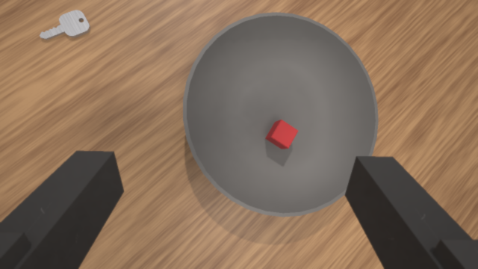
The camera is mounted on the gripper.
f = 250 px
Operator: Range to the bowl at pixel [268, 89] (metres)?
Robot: 0.241 metres
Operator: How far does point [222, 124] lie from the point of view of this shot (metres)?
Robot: 0.227 metres
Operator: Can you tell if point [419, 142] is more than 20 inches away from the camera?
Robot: nope
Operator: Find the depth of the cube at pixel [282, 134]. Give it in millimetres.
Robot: 220 millimetres
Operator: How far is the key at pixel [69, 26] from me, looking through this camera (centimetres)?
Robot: 21.2 centimetres
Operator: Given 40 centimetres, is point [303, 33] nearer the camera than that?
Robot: yep
